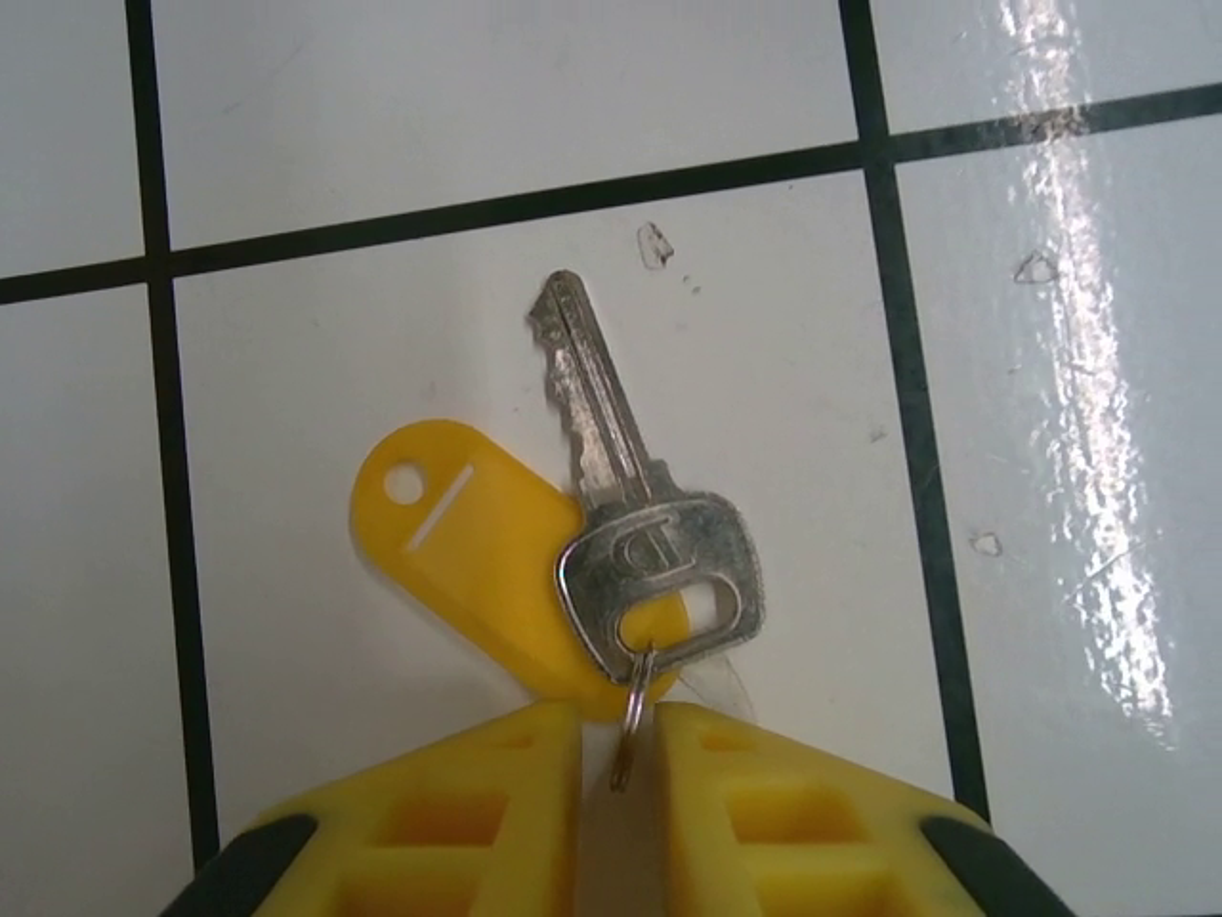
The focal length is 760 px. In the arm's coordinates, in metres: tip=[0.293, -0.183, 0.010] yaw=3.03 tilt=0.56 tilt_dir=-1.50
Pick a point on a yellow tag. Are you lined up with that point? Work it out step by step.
Yellow tag: at (478, 543)
Going straight down, the gripper lands at: (620, 731)
Error right in the image ≈ -0.019 m
Error up in the image ≈ 0.024 m
Image right, in the arm's axes = (cos(yaw), sin(yaw)) = (cos(3.03), sin(3.03)) = (-0.994, 0.111)
Image up, in the arm's axes = (-sin(yaw), cos(yaw)) = (-0.111, -0.994)
Move = error right × image right + error up × image up = -0.019 × (-0.994, 0.111) + 0.024 × (-0.111, -0.994) = (0.016, -0.026) m
Target = tip + move = (0.293, -0.183) + (0.016, -0.026) = (0.309, -0.209) m
Distance to move = √(0.016² + (-0.026)²) = 0.031 m
Lined up (within 0.02 m)? 0.031 ≥ 0.02, so no
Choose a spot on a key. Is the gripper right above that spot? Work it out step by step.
Key: at (655, 535)
Going straight down, the gripper lands at: (620, 731)
Error right in the image ≈ 0.004 m
Error up in the image ≈ 0.025 m
Image right, in the arm's axes = (cos(yaw), sin(yaw)) = (cos(3.03), sin(3.03)) = (-0.994, 0.111)
Image up, in the arm's axes = (-sin(yaw), cos(yaw)) = (-0.111, -0.994)
Move = error right × image right + error up × image up = 0.004 × (-0.994, 0.111) + 0.025 × (-0.111, -0.994) = (-0.007, -0.024) m
Target = tip + move = (0.293, -0.183) + (-0.007, -0.024) = (0.286, -0.207) m
Distance to move = √((-0.007)² + (-0.024)²) = 0.025 m
Lined up (within 0.02 m)? 0.025 ≥ 0.02, so no
